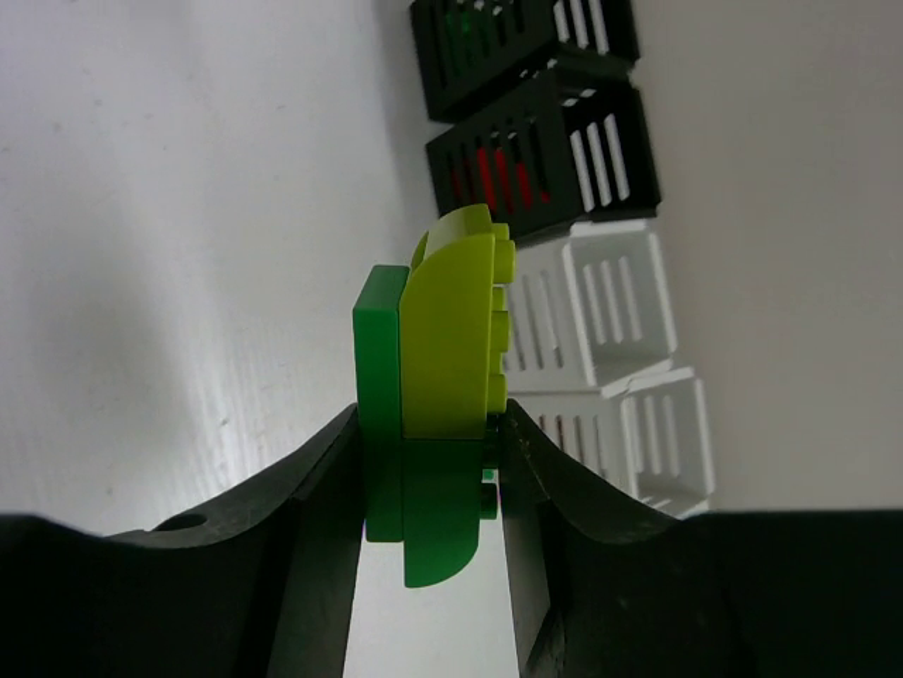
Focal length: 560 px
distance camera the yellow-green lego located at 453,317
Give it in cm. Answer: 11.7 centimetres.
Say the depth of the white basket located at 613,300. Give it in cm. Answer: 33.9 centimetres.
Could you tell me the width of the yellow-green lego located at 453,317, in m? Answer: 0.025 metres.
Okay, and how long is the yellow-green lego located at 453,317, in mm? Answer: 53 millimetres.
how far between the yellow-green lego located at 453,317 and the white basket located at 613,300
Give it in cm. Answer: 24.3 centimetres.
